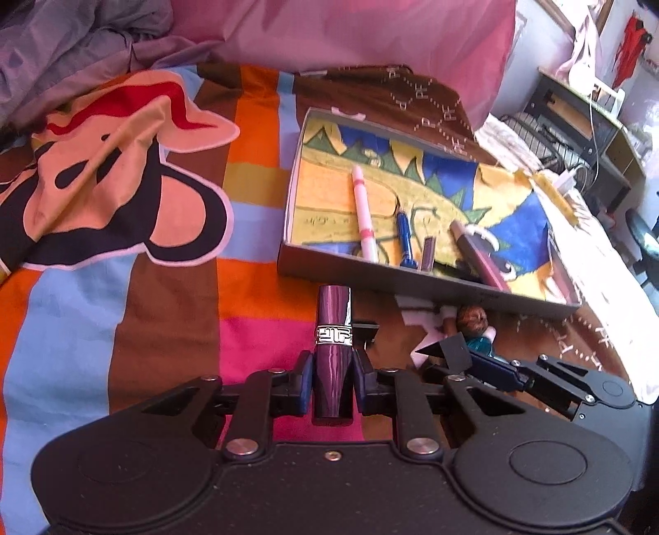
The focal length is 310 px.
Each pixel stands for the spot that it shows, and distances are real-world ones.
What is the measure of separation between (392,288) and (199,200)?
18.8cm

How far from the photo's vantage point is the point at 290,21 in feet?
1.424

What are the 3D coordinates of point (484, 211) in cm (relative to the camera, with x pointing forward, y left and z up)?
(39.7, -21.9, 10.5)

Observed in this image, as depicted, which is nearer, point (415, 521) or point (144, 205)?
point (415, 521)

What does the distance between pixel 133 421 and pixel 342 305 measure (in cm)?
12.0

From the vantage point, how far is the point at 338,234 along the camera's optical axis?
0.281m

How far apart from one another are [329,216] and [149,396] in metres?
0.221

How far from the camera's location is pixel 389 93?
53.0 centimetres

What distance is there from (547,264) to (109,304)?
0.483 metres

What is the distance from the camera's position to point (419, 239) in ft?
1.026

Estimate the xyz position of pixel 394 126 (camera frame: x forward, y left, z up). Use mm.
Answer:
(466, -105, 267)

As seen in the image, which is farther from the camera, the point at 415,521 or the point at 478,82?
the point at 478,82

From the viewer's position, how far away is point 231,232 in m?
0.247

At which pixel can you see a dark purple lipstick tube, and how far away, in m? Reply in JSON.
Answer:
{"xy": [333, 340], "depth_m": 0.150}

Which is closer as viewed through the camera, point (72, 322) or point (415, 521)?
point (415, 521)

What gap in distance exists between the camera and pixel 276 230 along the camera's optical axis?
26.4 centimetres

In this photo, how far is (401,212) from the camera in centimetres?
31.7

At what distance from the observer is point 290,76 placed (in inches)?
16.72

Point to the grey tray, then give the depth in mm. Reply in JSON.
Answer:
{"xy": [412, 277], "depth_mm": 236}

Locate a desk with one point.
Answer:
(577, 112)
